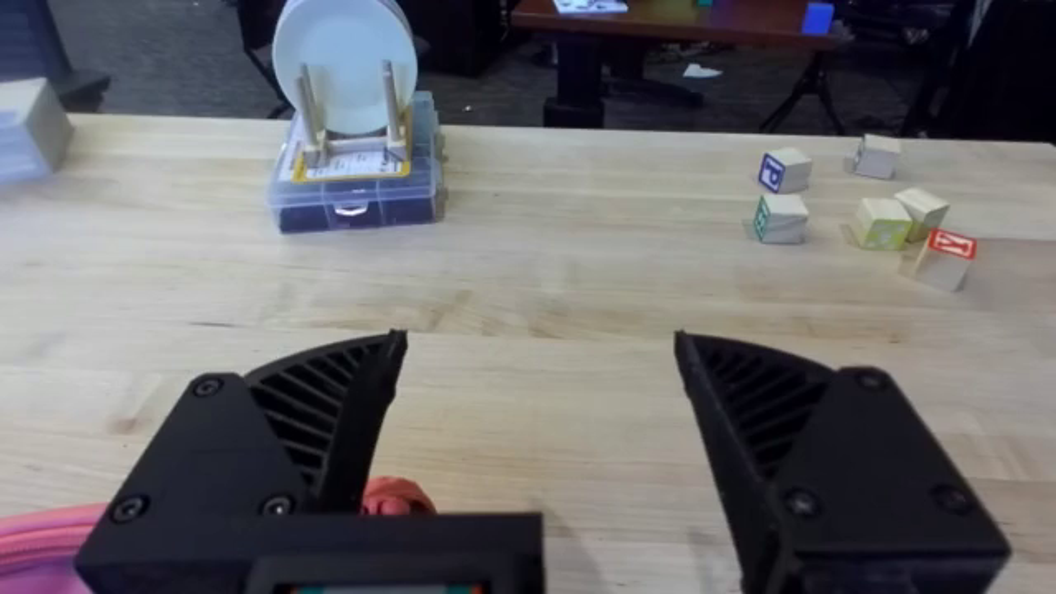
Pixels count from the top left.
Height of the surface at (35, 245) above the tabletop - 0.0 cm
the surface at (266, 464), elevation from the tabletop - 20.4 cm
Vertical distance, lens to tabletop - 28.6 cm
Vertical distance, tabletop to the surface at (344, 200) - 3.0 cm
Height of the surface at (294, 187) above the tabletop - 3.5 cm
